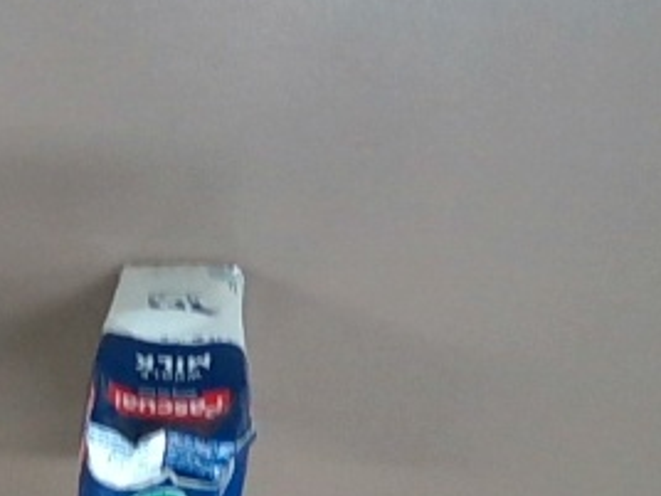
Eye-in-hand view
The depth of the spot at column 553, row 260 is 609 millimeters.
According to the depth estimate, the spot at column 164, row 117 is 553 millimeters from the camera.
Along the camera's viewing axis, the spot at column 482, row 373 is 619 millimeters out.
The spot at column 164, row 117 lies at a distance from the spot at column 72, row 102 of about 54 millimeters.
